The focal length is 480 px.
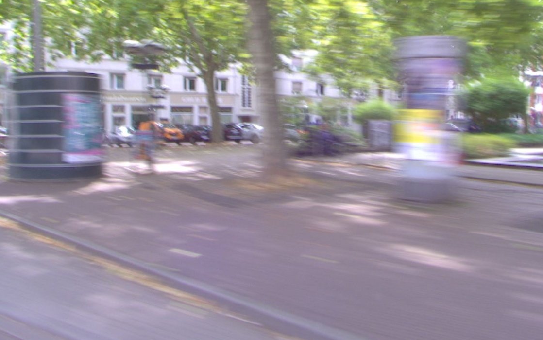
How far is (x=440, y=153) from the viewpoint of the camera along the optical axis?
26.2 ft

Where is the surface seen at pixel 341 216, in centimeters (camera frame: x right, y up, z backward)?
(111, -70, -750)

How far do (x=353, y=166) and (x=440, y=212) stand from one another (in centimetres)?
729

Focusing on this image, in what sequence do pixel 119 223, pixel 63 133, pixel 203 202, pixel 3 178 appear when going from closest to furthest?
1. pixel 119 223
2. pixel 203 202
3. pixel 63 133
4. pixel 3 178

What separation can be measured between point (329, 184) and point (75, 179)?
6664 millimetres

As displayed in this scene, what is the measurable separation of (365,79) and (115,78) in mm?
36574

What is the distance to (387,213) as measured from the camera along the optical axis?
25.4 feet

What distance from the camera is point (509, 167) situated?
41.3 feet

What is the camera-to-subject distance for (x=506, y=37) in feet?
43.1

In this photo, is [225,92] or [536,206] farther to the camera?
[225,92]

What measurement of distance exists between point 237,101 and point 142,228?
4929cm

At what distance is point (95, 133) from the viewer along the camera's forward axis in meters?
13.0

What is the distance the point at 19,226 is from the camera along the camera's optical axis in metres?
8.22

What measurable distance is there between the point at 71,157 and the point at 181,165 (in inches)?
183

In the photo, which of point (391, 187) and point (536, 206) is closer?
point (536, 206)

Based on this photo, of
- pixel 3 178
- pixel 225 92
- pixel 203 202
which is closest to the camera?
pixel 203 202

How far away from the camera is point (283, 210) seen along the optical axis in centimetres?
796

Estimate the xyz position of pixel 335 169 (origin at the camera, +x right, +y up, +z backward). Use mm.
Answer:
(1972, 38, -14505)

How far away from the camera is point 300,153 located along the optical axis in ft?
60.3

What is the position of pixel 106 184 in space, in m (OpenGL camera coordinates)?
(-4.11, -0.33, -12.17)

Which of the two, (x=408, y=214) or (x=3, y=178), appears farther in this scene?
(x=3, y=178)

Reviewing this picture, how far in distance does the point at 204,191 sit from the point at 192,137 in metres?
26.6

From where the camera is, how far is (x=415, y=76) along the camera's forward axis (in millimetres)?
7945
